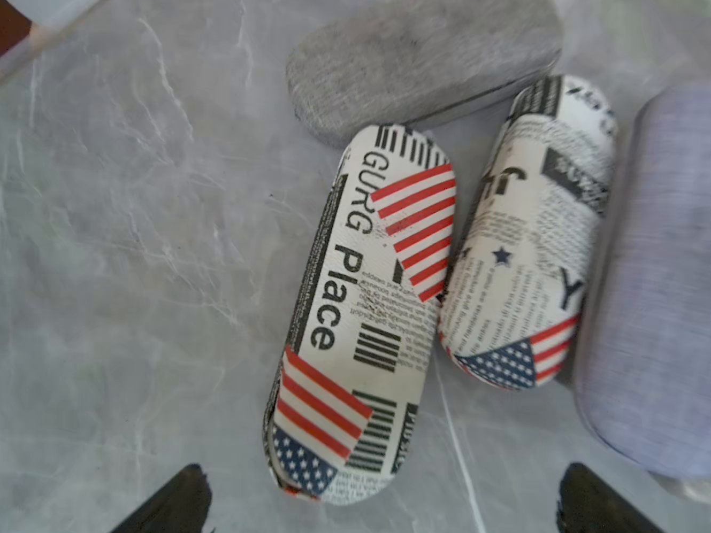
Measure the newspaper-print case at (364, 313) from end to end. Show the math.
Actual span: about 16.0 cm
Edges: (320, 500), (408, 127)
Span in pixels = sqrt((408 - 320)^2 + (500 - 127)^2) = 383 px
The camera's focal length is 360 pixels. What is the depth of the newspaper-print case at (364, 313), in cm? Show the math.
Distance from the camera = focal length * actual span / span in pixels = 360 * 16.0 / 383 = 15.0 cm
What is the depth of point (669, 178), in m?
0.147
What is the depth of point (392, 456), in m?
0.145
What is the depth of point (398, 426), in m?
0.146
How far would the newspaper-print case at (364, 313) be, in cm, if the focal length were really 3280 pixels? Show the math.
Distance from the camera = focal length * actual span / span in pixels = 3280 * 16.0 / 383 = 137.0 cm
